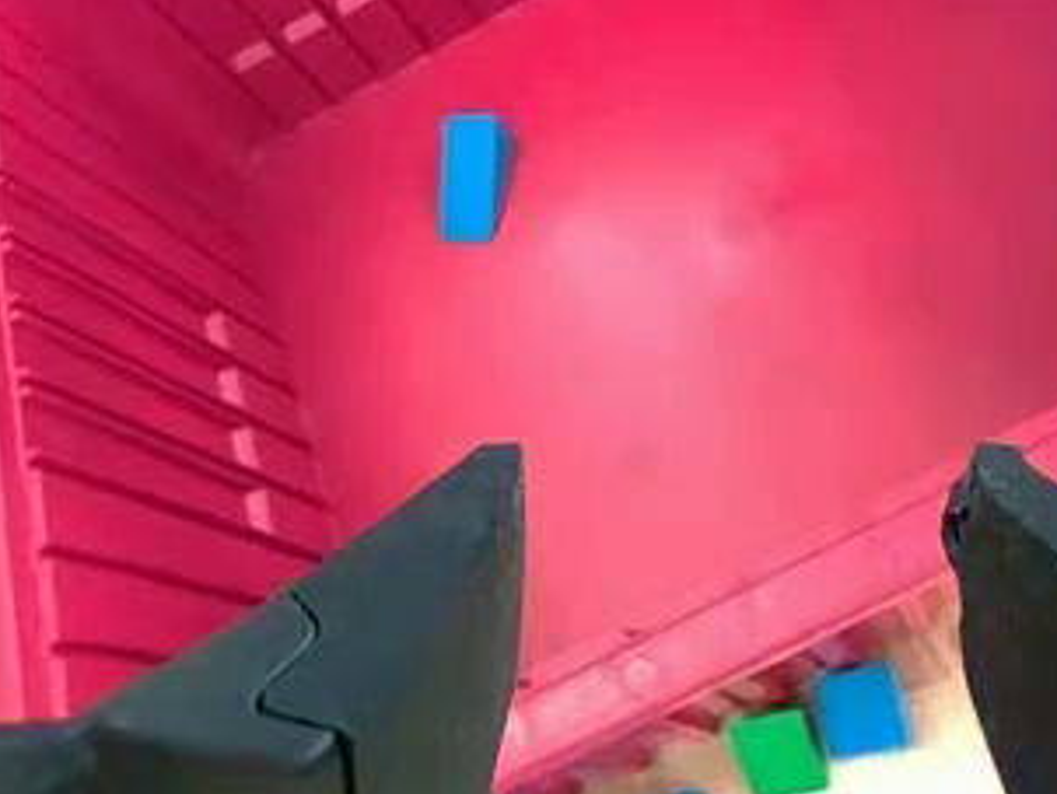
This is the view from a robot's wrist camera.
If you guide a person sharing the camera's view toward the green block seen at <771, 736> by clock directions, with 12 straight ahead, is it closer to 3 o'clock or 9 o'clock?
3 o'clock.
Rotate the picture 90 degrees clockwise: which edge, bottom or top, is the blue block seen at <855, 694> now closer to?
Bottom.
